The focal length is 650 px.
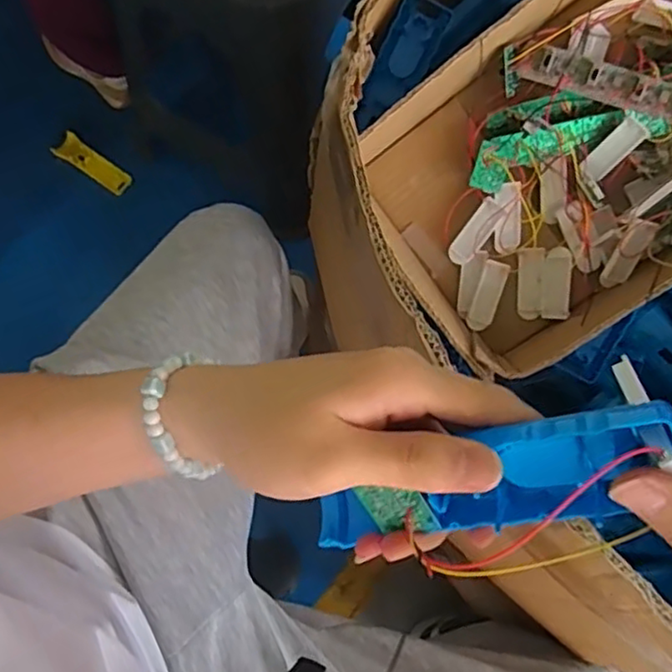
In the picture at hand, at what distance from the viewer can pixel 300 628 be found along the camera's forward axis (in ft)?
1.764

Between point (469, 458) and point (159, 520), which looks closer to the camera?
point (469, 458)

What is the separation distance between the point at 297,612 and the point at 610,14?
53.4 centimetres

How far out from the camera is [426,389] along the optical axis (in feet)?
0.770

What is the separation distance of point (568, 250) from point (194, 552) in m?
0.373

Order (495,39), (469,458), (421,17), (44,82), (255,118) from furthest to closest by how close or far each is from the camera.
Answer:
1. (44,82)
2. (255,118)
3. (421,17)
4. (495,39)
5. (469,458)

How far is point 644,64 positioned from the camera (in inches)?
18.54

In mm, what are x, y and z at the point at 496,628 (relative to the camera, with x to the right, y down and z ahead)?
(155, 283, 625)

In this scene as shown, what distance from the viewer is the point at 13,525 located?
432 mm

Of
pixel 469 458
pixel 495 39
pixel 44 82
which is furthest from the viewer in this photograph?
pixel 44 82

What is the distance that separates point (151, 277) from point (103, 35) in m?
0.774

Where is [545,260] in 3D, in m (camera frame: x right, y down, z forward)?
(0.168, -0.060, 0.528)

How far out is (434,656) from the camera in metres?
0.542

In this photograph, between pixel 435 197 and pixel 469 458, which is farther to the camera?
pixel 435 197

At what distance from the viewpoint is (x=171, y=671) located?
41.9 centimetres

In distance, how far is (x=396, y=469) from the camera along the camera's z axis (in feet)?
0.753

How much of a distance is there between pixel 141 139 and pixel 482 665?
1036mm

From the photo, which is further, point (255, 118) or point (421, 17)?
point (255, 118)

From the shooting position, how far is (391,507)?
0.260m

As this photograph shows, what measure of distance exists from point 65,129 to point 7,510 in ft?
3.462

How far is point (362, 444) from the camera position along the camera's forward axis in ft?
0.756

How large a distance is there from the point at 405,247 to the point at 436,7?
0.621 feet

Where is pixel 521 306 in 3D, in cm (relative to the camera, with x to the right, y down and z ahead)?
(15.2, -2.3, 53.8)
